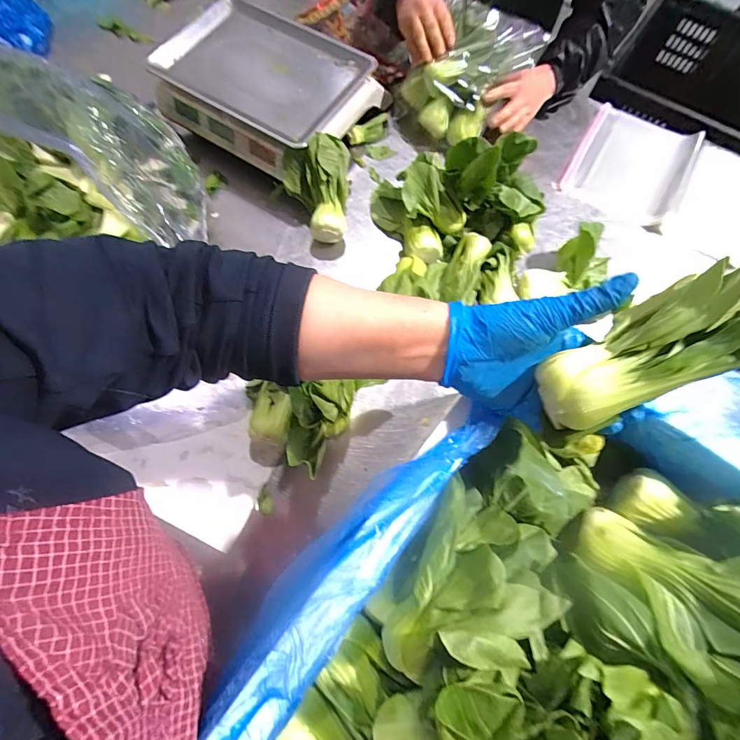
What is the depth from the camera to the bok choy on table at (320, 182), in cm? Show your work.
Opposite edges: (322, 133), (315, 241)
True size parallel to the image plane: about 18.2 cm
Apparent size = sqrt((322 - 315)^2 + (241 - 133)^2) = 108 px
Focal length: about 390 px
Depth = focal length * true size / apparent size = 390 * 18.2 / 108 = 65.7 cm
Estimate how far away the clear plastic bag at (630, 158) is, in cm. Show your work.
Opposite edges: (579, 144), (686, 186)
True size parallel to the image plane: about 21.7 cm
Apparent size = sqrt((686 - 579)^2 + (186 - 144)^2) = 115 px
Depth = focal length * true size / apparent size = 390 * 21.7 / 115 = 73.6 cm
